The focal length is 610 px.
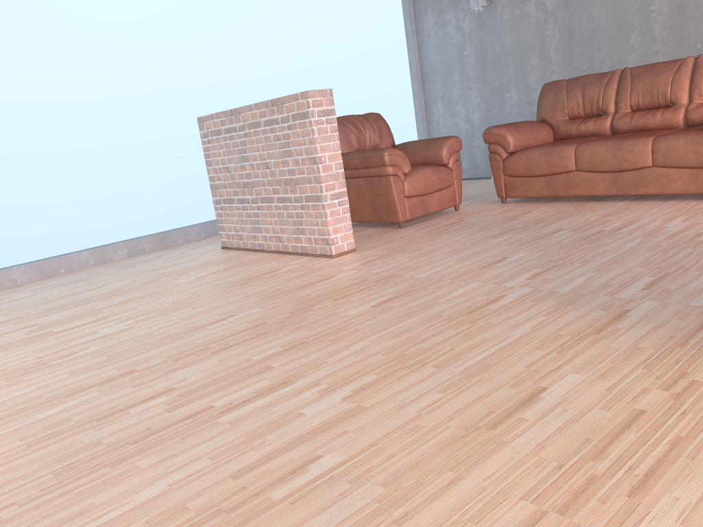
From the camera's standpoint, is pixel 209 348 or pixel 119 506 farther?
pixel 209 348

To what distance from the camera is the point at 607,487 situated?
4.04 ft

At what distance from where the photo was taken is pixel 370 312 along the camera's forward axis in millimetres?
2648

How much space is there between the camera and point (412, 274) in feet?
10.5

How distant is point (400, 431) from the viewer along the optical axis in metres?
1.58

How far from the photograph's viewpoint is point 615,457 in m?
1.33

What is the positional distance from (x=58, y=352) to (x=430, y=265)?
1.90m

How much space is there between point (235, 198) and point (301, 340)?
2.45m

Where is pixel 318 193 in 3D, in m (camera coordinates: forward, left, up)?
(3.88, 0.21, 0.45)

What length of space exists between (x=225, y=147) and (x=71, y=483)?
3330mm

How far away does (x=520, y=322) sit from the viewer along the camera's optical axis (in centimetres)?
225

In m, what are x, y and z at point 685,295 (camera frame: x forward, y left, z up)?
(2.28, -1.25, -0.12)

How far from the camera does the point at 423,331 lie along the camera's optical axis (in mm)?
2314

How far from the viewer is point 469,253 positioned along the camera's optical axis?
11.5ft

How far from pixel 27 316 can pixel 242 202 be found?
5.48ft

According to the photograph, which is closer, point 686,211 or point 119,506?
point 119,506

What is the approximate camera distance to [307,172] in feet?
12.9

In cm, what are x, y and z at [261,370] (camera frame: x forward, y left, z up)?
(215, 32, -38)

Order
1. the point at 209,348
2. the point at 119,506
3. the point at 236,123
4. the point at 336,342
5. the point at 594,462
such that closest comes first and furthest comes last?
the point at 594,462
the point at 119,506
the point at 336,342
the point at 209,348
the point at 236,123

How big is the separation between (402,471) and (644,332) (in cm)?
106

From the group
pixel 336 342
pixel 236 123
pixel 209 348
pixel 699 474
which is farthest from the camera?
pixel 236 123

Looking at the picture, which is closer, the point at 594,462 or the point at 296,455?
the point at 594,462

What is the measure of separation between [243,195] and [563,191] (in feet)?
8.06
